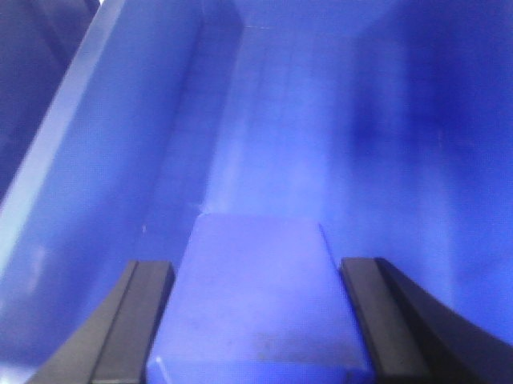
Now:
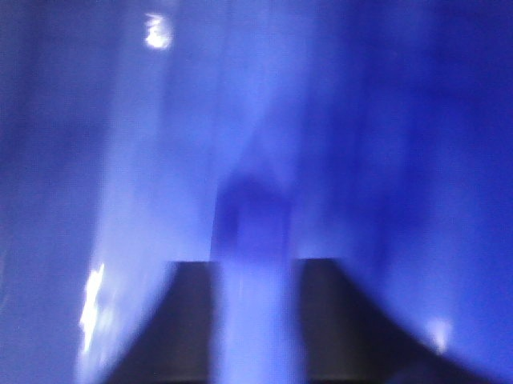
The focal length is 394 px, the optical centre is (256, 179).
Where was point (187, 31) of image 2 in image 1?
[265, 85]
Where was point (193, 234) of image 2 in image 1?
[269, 196]
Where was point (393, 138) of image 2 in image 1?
[400, 142]
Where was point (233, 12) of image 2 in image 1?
[293, 75]
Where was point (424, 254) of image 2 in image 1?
[430, 211]
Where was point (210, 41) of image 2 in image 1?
[279, 90]
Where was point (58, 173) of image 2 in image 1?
[187, 158]
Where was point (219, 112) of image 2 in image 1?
[285, 127]
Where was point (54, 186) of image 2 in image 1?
[184, 165]
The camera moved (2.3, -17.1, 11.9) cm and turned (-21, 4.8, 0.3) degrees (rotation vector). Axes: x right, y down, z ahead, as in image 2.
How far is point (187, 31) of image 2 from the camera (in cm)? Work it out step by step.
Match in image 1: (265, 85)
Lens distortion: small
Corrected for the turn = (265, 85) rotated by (21, -4.8, -0.3) degrees = (229, -91)
Parallax in y = -91 − 31 = -122 px
Pixels from centre = -91 − 179 = -270 px
Depth = (focal length × move down − pixels from centre × move ahead) / parallax = (394 × (-17.1) − (-270) × 11.9) / (-122) = (-6737.4 − (-3213)) / (-122) = -3524.4 / (-122) = 28.9 cm
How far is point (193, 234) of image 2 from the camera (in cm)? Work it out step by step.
Match in image 1: (269, 196)
Lens distortion: small
Corrected for the turn = (269, 196) rotated by (21, -4.8, -0.3) degrees = (235, 47)
Parallax in y = 47 − 234 = -187 px
Pixels from centre = 47 − 179 = -132 px
Depth = (focal length × move down − pixels from centre × move ahead) / parallax = (394 × (-17.1) − (-132) × 11.9) / (-187) = (-6737.4 − (-1570.8)) / (-187) = -5166.6 / (-187) = 27.6 cm
